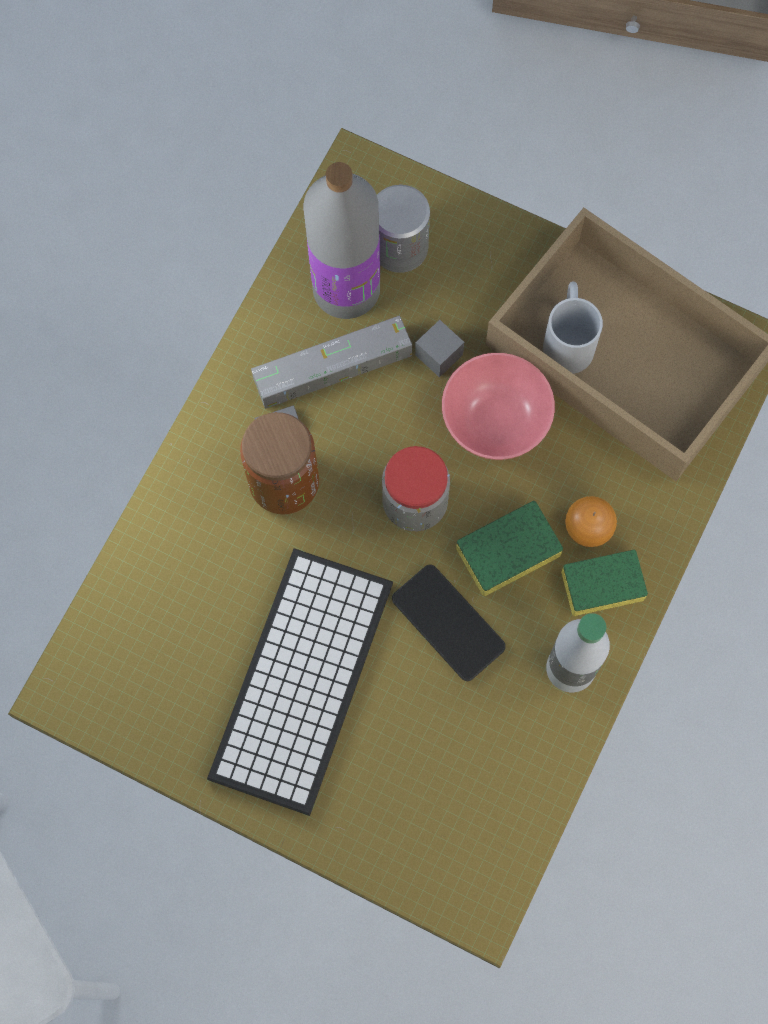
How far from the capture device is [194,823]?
2.932 meters

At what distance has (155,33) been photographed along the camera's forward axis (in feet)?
11.082

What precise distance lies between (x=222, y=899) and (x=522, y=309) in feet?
4.146

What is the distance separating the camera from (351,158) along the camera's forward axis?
2.240 metres

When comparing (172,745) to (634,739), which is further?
(634,739)

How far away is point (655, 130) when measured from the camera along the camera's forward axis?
3310mm

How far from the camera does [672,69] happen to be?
3.348 metres

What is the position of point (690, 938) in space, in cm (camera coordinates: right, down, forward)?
(52.4, 72.9, 287.3)

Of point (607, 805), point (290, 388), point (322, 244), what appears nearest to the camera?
point (322, 244)

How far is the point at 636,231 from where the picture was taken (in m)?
3.248

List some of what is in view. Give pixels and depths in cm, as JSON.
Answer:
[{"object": "sponge", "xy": [509, 548], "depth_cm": 205.2}, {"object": "phone", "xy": [448, 622], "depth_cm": 205.2}]

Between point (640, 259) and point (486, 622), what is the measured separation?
1.649 feet

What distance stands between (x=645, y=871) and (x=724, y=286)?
3.661 ft

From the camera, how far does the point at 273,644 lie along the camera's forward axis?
2040 millimetres

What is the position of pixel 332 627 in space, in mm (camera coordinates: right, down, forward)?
(-63, 140, 2042)

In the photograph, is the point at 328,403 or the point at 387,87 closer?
the point at 328,403

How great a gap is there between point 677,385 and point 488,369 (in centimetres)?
24.4

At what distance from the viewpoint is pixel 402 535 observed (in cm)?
209.2
